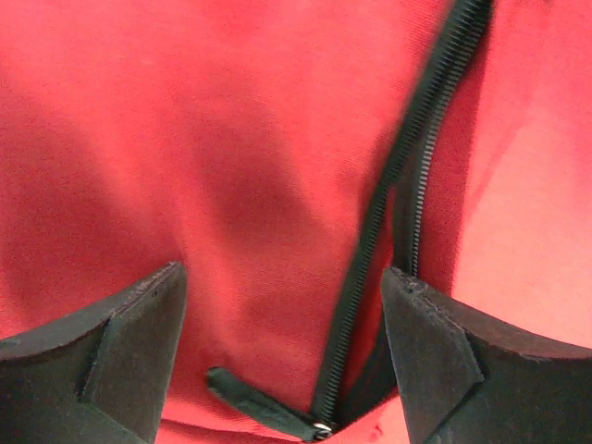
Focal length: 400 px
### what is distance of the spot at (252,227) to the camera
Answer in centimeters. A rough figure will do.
14 cm

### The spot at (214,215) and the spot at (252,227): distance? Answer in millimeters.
14 mm

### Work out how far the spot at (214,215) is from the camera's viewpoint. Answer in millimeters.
138 mm

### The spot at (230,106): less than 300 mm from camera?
Yes

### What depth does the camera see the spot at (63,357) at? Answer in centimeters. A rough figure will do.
7 cm

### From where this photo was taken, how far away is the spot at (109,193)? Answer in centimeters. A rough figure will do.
12 cm

